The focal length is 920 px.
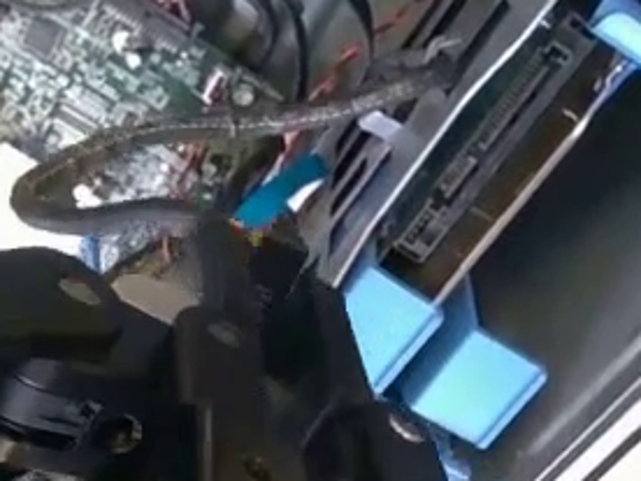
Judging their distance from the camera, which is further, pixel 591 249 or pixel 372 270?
pixel 591 249

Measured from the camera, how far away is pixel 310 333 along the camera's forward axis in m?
0.141

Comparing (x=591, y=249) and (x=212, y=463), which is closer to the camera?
(x=212, y=463)

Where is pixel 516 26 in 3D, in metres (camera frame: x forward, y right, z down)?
(0.195, 0.039, -0.043)

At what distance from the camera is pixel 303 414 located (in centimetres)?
13.2

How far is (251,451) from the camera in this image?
9.4cm

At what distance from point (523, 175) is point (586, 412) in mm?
61

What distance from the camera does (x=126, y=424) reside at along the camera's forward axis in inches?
4.31

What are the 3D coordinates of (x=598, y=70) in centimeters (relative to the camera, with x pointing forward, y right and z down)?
(19.5, 5.5, -3.4)

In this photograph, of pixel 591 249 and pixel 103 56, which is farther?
pixel 103 56

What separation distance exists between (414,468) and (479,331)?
105 mm

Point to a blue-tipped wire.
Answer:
(284,194)

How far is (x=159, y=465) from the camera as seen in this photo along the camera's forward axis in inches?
3.85

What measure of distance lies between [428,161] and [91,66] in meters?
0.170

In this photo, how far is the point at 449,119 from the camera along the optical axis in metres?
0.206

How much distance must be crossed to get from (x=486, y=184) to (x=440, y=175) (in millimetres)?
10

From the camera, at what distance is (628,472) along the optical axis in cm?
41.3

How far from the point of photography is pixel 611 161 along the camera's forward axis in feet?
0.951
